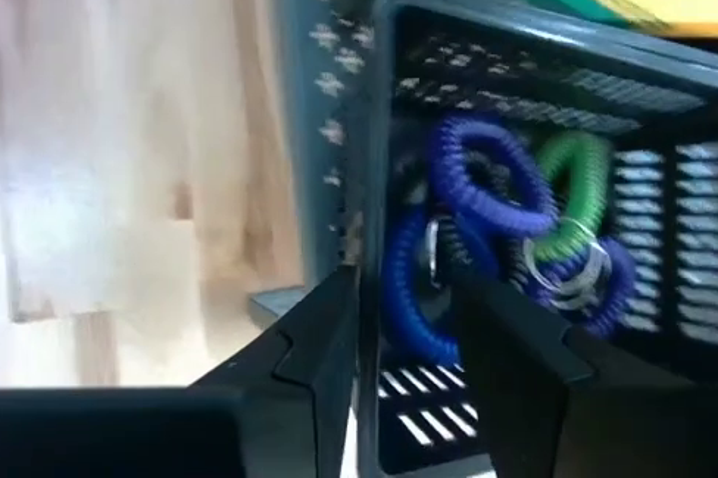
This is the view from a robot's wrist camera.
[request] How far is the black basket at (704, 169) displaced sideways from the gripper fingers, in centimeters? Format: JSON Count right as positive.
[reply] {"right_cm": 11.5}
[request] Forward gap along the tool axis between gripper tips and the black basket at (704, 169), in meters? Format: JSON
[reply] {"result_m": 0.078}
